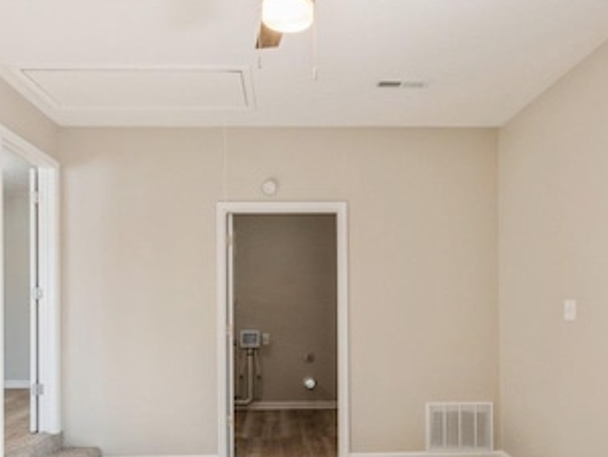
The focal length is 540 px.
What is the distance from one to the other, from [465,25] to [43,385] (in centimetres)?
355

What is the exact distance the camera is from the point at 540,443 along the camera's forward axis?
3452mm

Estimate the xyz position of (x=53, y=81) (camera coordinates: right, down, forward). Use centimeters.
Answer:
(-150, -85, 330)

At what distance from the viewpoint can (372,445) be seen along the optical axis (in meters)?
3.94

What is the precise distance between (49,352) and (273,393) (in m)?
2.96

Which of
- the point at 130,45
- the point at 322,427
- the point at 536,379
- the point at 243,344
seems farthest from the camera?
the point at 243,344

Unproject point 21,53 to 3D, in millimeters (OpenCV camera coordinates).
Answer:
(-1512, -913, 2955)

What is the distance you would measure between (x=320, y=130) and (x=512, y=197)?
1.49 m

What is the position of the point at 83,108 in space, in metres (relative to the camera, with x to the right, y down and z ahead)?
(-1.50, -0.79, 3.73)

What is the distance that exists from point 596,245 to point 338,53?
1.71m

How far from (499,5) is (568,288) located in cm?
162

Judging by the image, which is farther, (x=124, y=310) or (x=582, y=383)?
(x=124, y=310)

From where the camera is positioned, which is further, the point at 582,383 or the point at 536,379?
the point at 536,379

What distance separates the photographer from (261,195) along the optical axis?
13.6 feet

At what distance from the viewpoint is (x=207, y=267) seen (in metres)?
4.02

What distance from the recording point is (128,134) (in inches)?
162

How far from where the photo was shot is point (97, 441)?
12.5 ft

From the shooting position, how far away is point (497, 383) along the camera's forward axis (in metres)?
4.09

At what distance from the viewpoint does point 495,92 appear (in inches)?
142

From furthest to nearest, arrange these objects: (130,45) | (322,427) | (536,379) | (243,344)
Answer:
(243,344)
(322,427)
(536,379)
(130,45)

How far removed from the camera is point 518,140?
398cm

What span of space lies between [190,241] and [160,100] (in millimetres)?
1029

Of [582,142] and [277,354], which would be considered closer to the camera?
[582,142]
